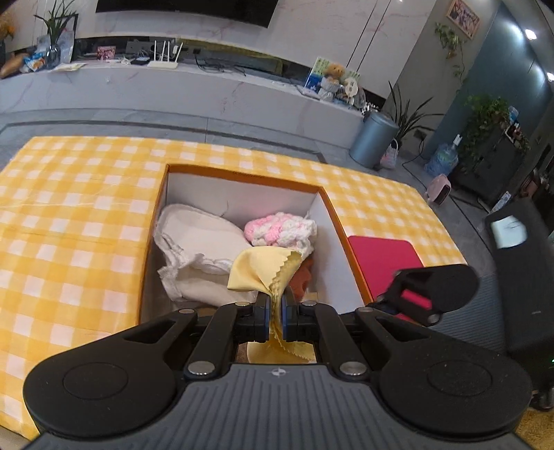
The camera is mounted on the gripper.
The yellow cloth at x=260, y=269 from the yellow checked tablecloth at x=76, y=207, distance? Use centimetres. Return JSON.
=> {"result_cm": 36.2}
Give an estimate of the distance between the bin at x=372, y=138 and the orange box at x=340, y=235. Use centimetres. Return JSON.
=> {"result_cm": 168.4}
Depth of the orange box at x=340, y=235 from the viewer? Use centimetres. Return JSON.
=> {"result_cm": 30.1}
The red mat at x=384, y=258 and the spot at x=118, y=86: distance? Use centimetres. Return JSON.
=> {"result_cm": 178.5}
